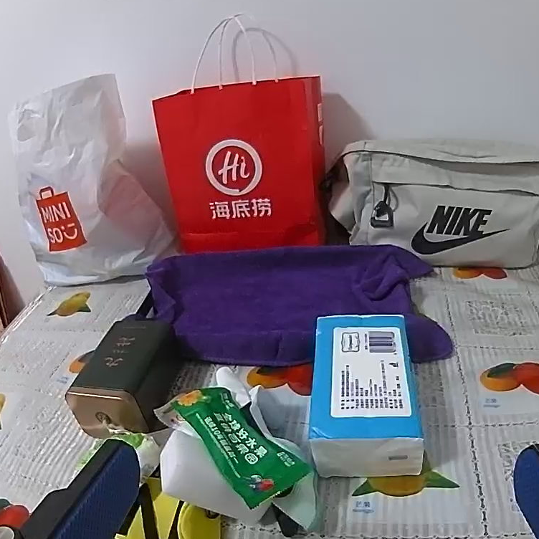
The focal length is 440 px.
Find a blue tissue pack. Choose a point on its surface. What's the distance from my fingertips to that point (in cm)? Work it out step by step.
Where the fingertips would meet: at (331, 439), depth ≈ 12.9 cm
Blue tissue pack: at (363, 398), depth ≈ 35.3 cm
Forward = object depth - fingertip depth = 35.3 - 12.9 = 22.4 cm
Right of the fingertips ≈ 2.8 cm
Down from the fingertips ≈ 2.8 cm
Distance = √(forward² + right² + down²) = √(22.4² + 2.8² + 2.8²) = 22.7 cm
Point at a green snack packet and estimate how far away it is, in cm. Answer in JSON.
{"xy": [260, 469], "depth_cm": 30.3}
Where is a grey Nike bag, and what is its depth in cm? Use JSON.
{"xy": [459, 203], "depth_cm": 58.8}
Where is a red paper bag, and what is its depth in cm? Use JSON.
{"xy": [244, 161], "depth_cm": 59.2}
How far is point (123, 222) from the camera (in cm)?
60.2
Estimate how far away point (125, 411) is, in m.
0.368
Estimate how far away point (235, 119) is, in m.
0.560
